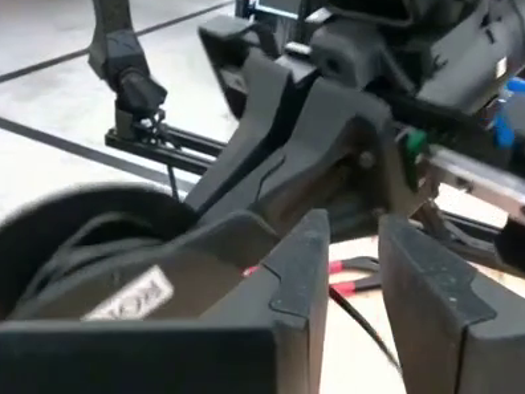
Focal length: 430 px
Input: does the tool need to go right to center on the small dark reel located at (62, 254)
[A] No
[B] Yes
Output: [A]
